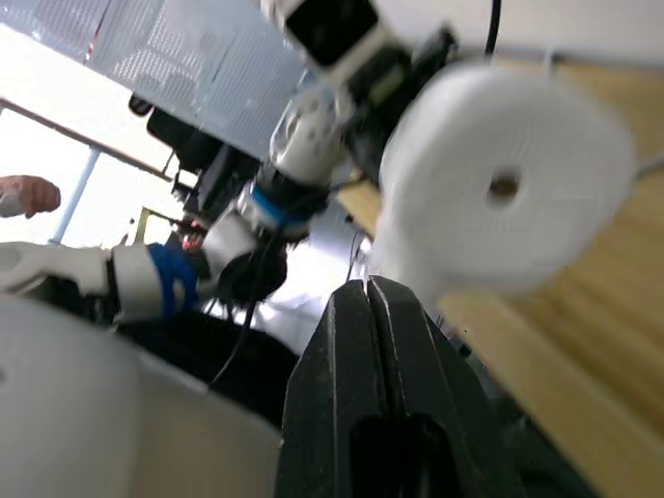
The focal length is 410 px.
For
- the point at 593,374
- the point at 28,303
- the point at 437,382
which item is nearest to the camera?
the point at 437,382

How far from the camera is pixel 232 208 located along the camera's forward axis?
37.7 centimetres

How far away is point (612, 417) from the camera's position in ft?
0.91

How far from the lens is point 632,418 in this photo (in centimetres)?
26.8

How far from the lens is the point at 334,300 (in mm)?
80

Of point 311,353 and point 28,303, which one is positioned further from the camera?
point 28,303

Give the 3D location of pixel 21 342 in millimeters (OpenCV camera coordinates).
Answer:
(-163, 50, 210)

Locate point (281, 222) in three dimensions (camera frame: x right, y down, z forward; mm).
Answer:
(-42, -20, 341)

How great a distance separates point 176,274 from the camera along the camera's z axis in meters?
0.34

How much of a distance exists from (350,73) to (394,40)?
0.109 feet

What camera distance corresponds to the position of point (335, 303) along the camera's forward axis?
7.9 centimetres

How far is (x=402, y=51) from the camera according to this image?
0.23 metres

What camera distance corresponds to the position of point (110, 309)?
0.30 m

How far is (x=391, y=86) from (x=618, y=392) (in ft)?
0.85

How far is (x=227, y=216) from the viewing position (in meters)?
0.37

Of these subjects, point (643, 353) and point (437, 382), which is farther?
point (643, 353)

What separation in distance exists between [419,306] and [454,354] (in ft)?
0.04

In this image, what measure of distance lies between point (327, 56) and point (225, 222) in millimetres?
193

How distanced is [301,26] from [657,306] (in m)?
0.30

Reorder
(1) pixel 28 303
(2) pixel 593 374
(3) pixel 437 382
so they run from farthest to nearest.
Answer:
(2) pixel 593 374 > (1) pixel 28 303 > (3) pixel 437 382

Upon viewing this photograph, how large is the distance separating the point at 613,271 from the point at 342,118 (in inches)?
9.56

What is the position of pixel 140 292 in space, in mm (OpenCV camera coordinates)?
(-153, 36, 322)
